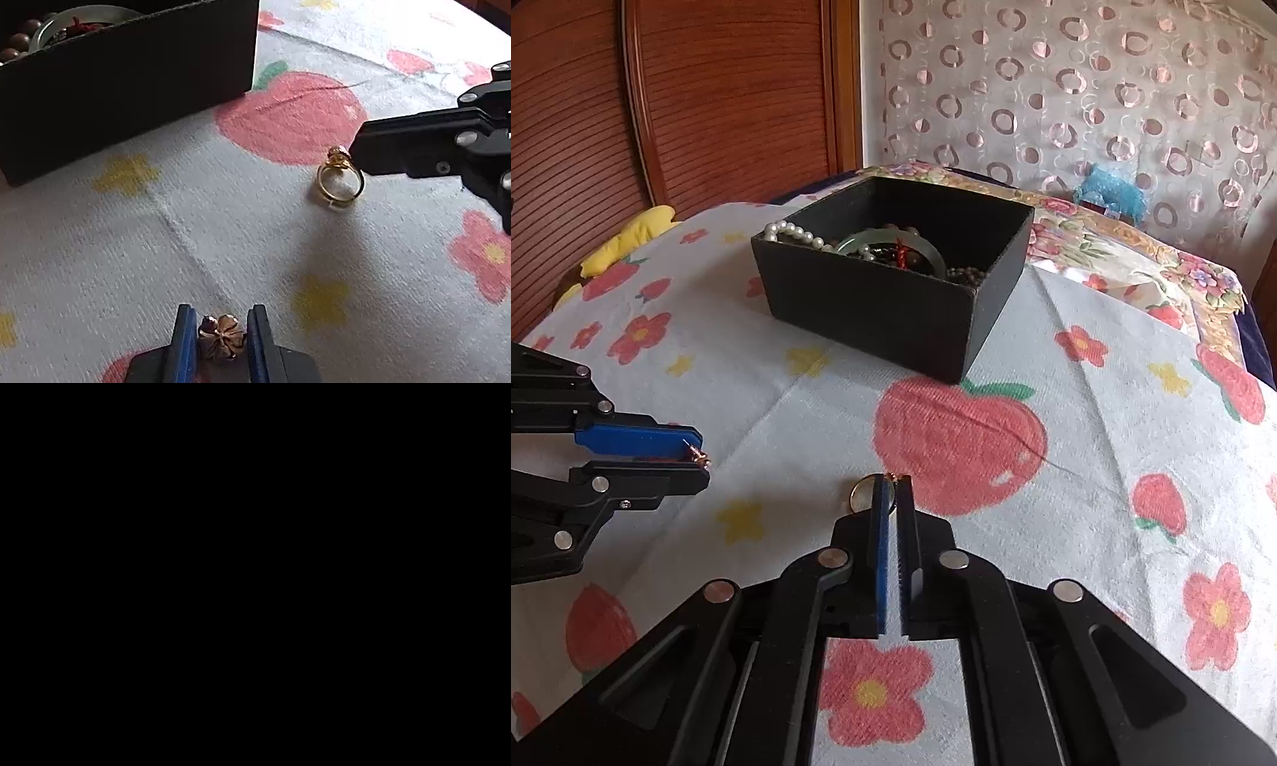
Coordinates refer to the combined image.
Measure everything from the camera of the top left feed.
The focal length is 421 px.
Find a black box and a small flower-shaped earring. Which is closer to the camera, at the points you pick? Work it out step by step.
Black box: pixel (114, 91), depth ≈ 16.1 cm
Small flower-shaped earring: pixel (221, 335), depth ≈ 12.1 cm
Comparison: 12.1 < 16.1
Closer to the camera: small flower-shaped earring
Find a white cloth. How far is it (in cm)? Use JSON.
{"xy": [86, 269], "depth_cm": 14.2}
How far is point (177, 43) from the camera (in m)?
0.161
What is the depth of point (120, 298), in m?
0.136
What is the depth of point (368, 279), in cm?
14.2
